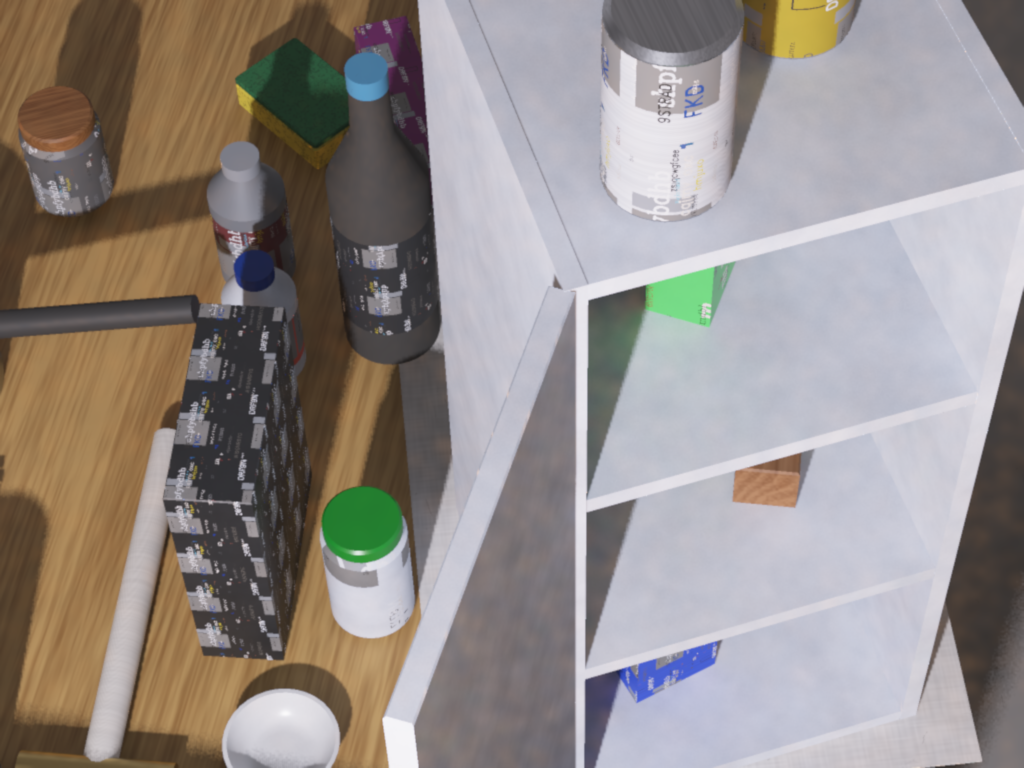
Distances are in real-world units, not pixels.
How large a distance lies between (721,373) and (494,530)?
0.31 metres

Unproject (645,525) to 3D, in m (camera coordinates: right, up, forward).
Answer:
(0.086, -0.091, 1.567)

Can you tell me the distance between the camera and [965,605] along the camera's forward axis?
9.211 feet

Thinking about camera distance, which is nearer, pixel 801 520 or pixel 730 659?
pixel 801 520

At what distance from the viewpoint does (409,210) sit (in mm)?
1758

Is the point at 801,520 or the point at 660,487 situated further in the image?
the point at 801,520

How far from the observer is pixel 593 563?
155.1 centimetres

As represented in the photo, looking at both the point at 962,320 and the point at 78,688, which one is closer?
the point at 962,320

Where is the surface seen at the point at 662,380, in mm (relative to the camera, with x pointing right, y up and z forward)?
(86, 2, 1391)

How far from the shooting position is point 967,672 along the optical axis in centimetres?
275.8

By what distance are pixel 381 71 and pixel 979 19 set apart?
6.024ft

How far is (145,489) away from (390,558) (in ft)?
0.77

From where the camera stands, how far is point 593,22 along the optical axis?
1.28 meters

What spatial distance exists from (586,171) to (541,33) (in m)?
0.10

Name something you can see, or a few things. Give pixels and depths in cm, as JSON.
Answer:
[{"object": "jar", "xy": [65, 151], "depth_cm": 192.9}, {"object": "sponge", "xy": [298, 100], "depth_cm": 202.0}]

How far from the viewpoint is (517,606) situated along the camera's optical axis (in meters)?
1.24

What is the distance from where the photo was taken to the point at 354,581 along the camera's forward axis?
1692 millimetres

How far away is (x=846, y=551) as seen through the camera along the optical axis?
5.093ft
